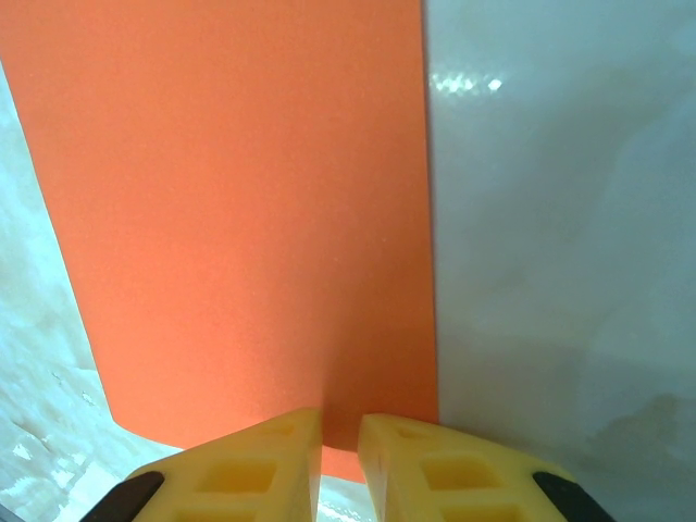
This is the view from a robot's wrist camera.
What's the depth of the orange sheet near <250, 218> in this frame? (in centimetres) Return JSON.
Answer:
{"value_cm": 7.9}
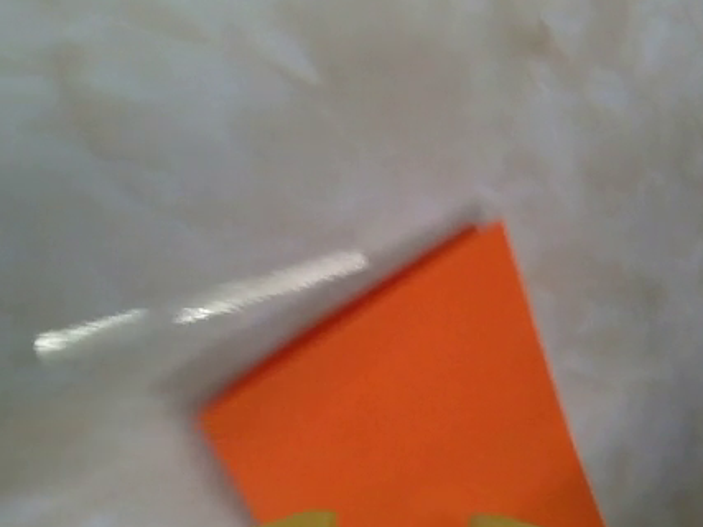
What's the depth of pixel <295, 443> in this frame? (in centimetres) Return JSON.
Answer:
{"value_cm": 14.7}
